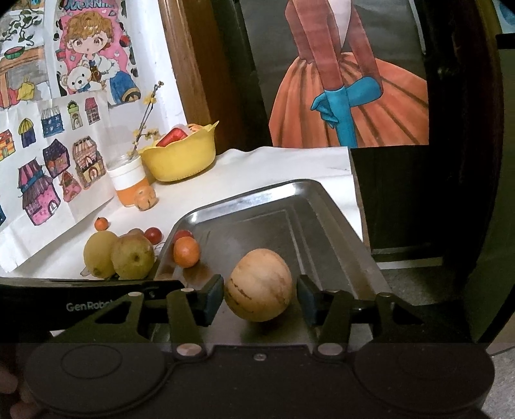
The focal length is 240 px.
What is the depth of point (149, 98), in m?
0.432
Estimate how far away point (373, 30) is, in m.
0.528
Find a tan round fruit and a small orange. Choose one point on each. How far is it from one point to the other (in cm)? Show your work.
Tan round fruit: at (258, 293), depth ≈ 12.0 cm
Small orange: at (186, 249), depth ≈ 23.1 cm
Gap across the image ≈ 7.2 cm
Depth gap = 23.1 - 12.0 = 11.1 cm
Total distance = sqrt(gap across the image^2 + depth gap^2) = sqrt(7.2^2 + 11.1^2) = 13.2 cm
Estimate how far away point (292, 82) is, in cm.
69.7
